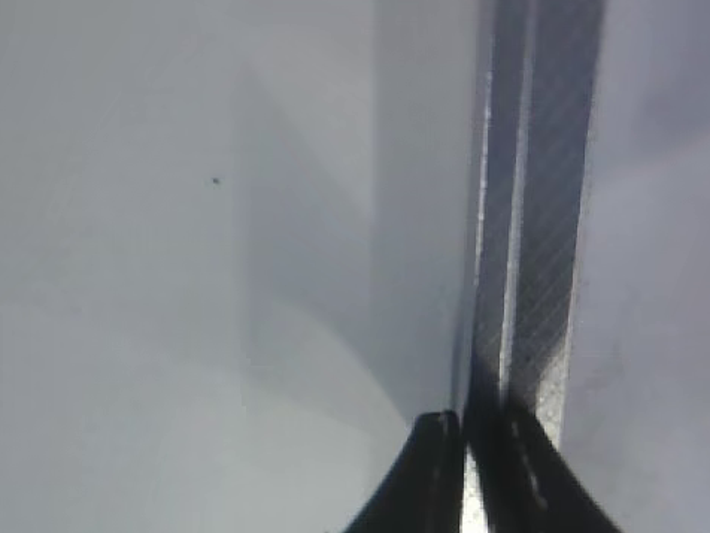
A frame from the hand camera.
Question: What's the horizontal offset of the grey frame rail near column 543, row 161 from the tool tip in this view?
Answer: 0.4 inches right

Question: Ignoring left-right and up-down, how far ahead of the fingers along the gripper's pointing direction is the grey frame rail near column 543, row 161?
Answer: roughly 0.8 inches

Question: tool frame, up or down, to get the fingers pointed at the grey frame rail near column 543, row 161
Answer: up

